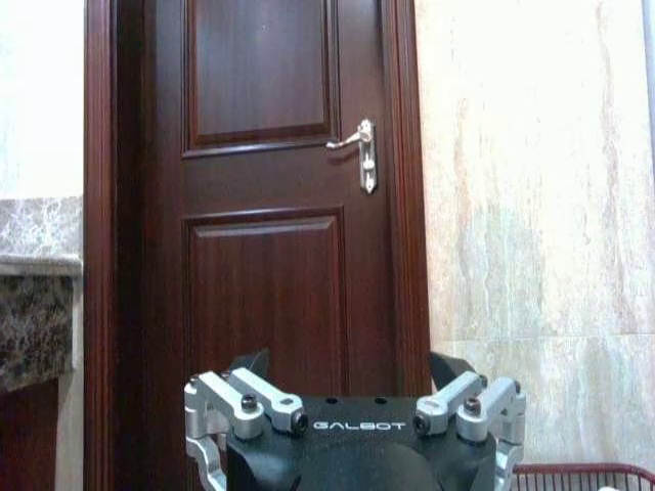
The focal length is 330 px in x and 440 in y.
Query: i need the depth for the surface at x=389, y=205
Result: Roughly 82.5cm from the viewpoint.
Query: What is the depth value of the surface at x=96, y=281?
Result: 78.2cm.
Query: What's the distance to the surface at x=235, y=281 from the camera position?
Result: I'd say 88.3cm.
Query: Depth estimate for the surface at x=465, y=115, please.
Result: Estimated at 76.8cm.
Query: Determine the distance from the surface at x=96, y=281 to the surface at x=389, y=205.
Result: That's roughly 71.2cm.
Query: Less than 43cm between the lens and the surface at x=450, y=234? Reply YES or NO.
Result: NO
